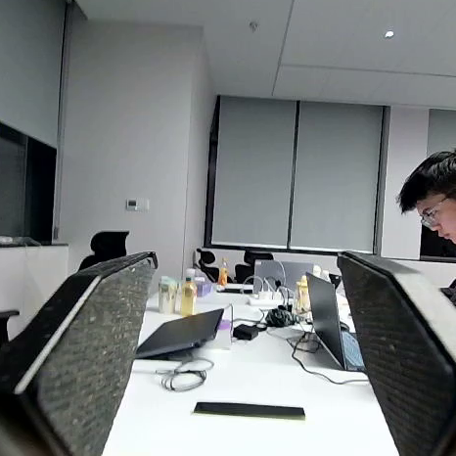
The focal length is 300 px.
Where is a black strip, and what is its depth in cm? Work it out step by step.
Pixel: (249, 412)
Opposite edges: (195, 407), (304, 413)
Apparent span = sqrt((304 - 195)**2 + (413 - 407)**2) = 109 px
Real span ~ 21.6 cm
Distance from the camera = focal length * real span / apparent span = 300 * 21.6 / 109 = 59.4 cm
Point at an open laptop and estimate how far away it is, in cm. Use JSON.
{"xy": [332, 320], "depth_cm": 85.3}
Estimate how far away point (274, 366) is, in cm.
79.0
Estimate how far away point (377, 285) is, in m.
0.073
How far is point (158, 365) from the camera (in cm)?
74.8
